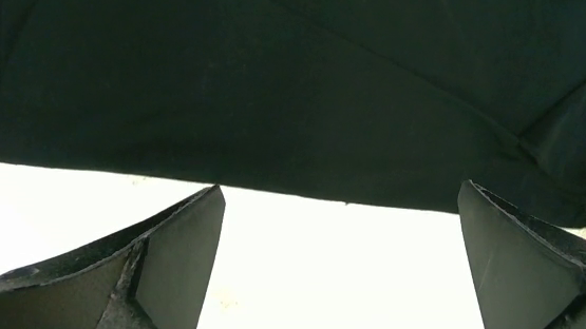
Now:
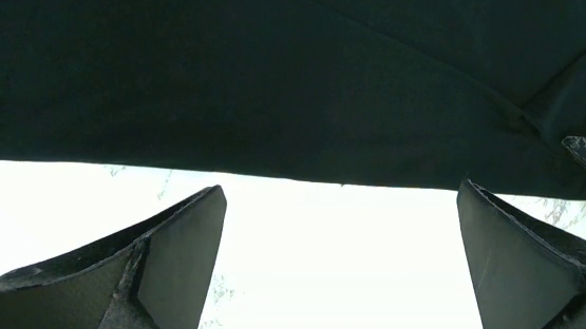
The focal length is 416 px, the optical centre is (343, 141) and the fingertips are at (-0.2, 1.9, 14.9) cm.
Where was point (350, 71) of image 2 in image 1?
[357, 95]
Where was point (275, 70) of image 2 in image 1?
[287, 92]
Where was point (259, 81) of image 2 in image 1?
[271, 102]
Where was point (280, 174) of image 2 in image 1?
[286, 190]
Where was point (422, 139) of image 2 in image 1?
[424, 163]
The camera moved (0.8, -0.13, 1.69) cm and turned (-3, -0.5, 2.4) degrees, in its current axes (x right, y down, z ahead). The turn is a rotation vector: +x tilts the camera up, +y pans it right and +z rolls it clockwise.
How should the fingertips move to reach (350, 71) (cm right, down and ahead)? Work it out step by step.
Match in image 1: (357, 95)
Lens distortion: small
Corrected for the turn = (357, 95) rotated by (3, 0.5, -2.4) degrees = (358, 72)
Disparity in x = 358 - 350 = 8 px, too small to triangulate
Depth ≈ 32.9 cm
Right of the camera = (x - centre x) * depth / focal length = (350 - 343) * 32.9 / 416 = 0.6 cm
Down from the camera = (y - centre y) * depth / focal length = (71 - 141) * 32.9 / 416 = -5.5 cm
Offset = (right, down, depth) - fingertips = (0.6, -5.5, 32.9) - (-0.2, 1.9, 14.9) = (0.8, -7.4, 18.0) cm
Would closing now pinch that exact spot? no
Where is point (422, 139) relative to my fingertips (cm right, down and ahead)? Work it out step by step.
Match in image 1: (424, 163)
Lens distortion: small
Corrected for the turn = (424, 163) rotated by (3, 0.5, -2.4) degrees = (428, 138)
Disparity in x = 428 - 422 = 6 px, too small to triangulate
Depth ≈ 38.3 cm
Right of the camera = (x - centre x) * depth / focal length = (422 - 343) * 38.3 / 416 = 7.3 cm
Down from the camera = (y - centre y) * depth / focal length = (139 - 141) * 38.3 / 416 = -0.2 cm
Offset = (right, down, depth) - fingertips = (7.3, -0.2, 38.3) - (-0.2, 1.9, 14.9) = (7.5, -2.1, 23.4) cm
Would closing now pinch that exact spot? no
